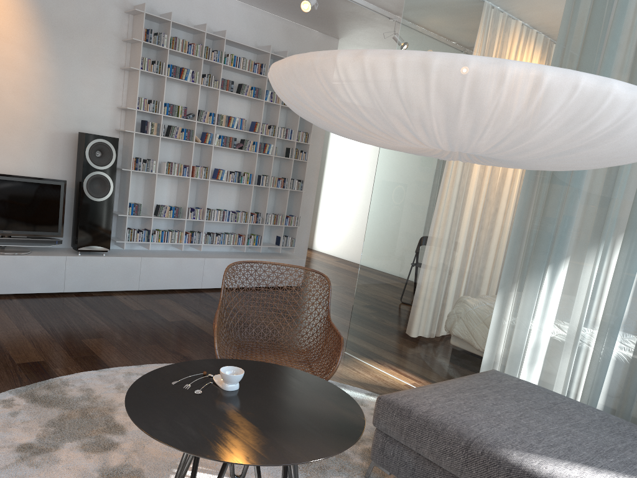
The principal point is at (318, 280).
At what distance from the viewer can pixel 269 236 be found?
624 cm

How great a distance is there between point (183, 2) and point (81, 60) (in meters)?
1.10

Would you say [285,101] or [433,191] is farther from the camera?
[433,191]

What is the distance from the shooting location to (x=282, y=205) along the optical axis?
606cm

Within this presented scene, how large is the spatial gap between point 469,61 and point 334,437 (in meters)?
1.19

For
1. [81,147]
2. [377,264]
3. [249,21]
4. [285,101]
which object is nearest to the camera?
[285,101]

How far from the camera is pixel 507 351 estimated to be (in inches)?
126

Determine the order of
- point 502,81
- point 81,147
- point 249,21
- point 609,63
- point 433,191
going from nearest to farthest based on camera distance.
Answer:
point 502,81 → point 609,63 → point 433,191 → point 81,147 → point 249,21

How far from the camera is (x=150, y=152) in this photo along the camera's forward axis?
5038 millimetres

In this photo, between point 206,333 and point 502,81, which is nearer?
point 502,81

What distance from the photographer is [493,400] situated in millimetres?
2453

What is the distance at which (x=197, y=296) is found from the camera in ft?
17.0

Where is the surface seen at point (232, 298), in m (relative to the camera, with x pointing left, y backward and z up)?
(0.53, -3.37, -0.11)

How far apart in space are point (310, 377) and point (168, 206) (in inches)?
131

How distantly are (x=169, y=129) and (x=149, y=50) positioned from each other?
70 centimetres

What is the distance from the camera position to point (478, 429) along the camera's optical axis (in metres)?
2.14

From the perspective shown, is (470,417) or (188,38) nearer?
(470,417)

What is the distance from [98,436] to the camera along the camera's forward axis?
2473 mm

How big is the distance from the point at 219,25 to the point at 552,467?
4.86 metres

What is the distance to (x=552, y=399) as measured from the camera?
8.47 ft

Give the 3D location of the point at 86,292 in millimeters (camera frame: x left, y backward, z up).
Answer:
(1998, -4743, -102)

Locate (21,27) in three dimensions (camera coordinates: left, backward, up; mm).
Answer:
(2272, -4208, 1937)

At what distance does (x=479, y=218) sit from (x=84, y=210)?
3144 mm
